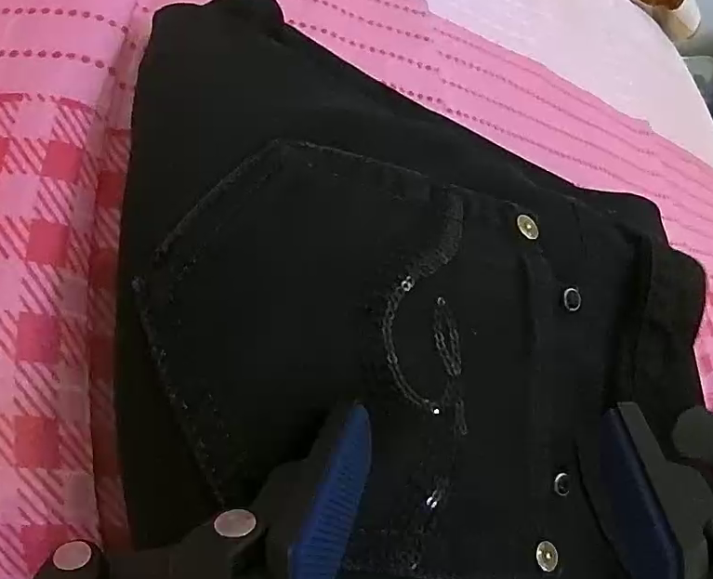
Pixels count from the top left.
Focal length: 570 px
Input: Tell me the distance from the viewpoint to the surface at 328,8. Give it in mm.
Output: 249
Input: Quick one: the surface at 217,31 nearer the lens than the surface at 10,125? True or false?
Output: false
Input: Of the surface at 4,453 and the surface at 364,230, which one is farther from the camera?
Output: surface at 364,230
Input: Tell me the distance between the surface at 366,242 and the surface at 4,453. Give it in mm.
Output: 119
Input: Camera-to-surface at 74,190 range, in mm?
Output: 158
